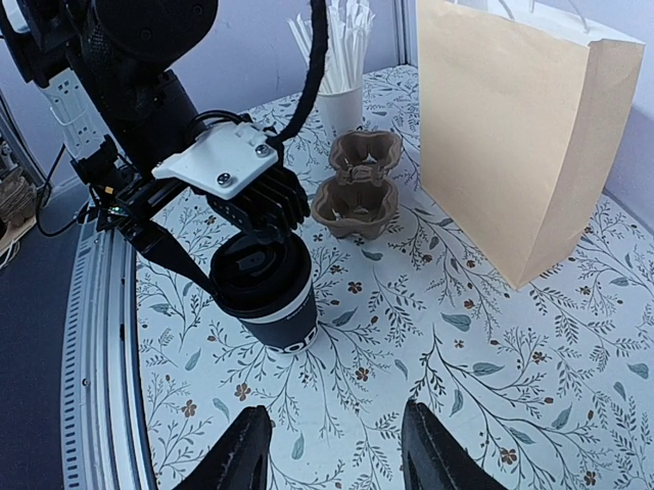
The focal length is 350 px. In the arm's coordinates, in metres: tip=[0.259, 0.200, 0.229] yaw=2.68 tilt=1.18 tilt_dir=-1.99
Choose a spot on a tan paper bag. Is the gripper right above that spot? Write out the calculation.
Tan paper bag: pixel (527, 96)
Going straight down, the gripper lands at: (366, 474)
Gap right in the picture ≈ 0.160 m
Gap up in the picture ≈ 0.213 m
Picture right, in the arm's axes = (cos(yaw), sin(yaw)) = (cos(2.68), sin(2.68)) = (-0.895, 0.445)
Picture up, in the arm's axes = (-sin(yaw), cos(yaw)) = (-0.445, -0.895)
Move = gap right × picture right + gap up × picture up = 0.160 × (-0.895, 0.445) + 0.213 × (-0.445, -0.895) = (-0.238, -0.119) m
Target = tip + move = (0.259, 0.200) + (-0.238, -0.119) = (0.021, 0.081) m
Distance to move = √((-0.238)² + (-0.119)²) = 0.266 m
Lined up (within 0.02 m)? 0.266 ≥ 0.02, so no
